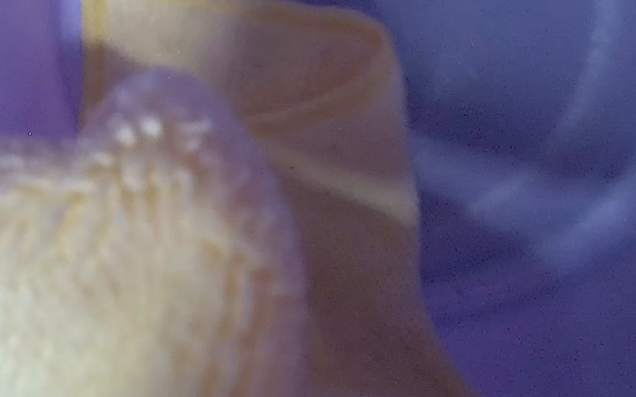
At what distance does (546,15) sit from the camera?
150 mm

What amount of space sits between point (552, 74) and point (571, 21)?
0.51 inches

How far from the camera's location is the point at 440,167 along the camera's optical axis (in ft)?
0.54

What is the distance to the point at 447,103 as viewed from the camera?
157 millimetres

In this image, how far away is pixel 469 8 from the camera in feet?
0.48

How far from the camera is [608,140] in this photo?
0.17 m

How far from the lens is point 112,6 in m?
0.14

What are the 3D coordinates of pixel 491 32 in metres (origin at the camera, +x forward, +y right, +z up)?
(0.151, 0.043, 0.042)

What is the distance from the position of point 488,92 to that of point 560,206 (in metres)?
0.04

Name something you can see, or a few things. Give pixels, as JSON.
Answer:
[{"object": "pale yellow cloth", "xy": [112, 301]}]

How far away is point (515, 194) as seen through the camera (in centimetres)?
17.0

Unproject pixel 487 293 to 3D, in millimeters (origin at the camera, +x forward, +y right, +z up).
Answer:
(181, 49, -27)

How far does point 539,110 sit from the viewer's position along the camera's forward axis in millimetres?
160

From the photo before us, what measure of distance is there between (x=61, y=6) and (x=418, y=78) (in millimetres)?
108
